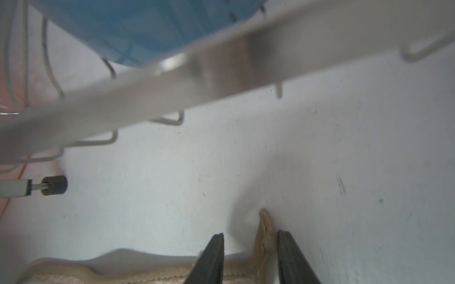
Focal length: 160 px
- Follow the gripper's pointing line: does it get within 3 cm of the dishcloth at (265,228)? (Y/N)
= Y
